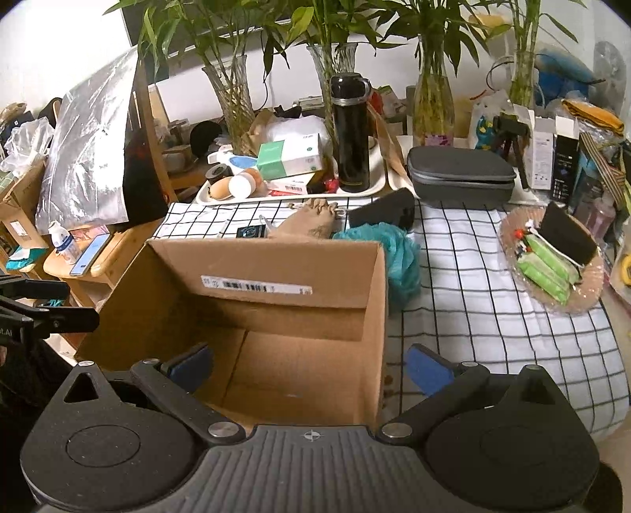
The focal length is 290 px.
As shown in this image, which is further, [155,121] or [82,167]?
[155,121]

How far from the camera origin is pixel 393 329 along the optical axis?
1.234 feet

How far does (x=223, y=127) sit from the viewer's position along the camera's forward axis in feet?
3.317

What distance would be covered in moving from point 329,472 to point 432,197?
0.538 m

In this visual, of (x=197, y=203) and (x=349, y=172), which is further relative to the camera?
(x=197, y=203)

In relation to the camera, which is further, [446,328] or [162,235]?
[162,235]

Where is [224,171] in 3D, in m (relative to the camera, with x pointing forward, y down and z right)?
(0.665, -0.249, -0.211)

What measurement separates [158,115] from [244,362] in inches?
54.80

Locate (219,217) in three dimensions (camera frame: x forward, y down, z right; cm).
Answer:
(61.2, -12.3, -19.9)

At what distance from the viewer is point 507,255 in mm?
405

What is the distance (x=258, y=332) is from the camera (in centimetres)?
39.6

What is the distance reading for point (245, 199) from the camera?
0.619m

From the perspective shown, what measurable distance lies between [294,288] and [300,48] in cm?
109.8

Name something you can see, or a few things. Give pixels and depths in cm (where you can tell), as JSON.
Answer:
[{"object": "teal mesh sponge", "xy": [402, 261]}, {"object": "black pouch", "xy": [385, 213], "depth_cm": 47.4}, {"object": "tan sock", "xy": [312, 223], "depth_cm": 50.4}, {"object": "glass plate", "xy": [592, 292]}]

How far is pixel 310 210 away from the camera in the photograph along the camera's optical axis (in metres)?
0.541

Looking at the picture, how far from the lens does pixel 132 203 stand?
2.317 feet

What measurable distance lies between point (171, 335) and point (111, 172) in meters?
0.583

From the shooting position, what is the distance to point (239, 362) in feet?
1.220
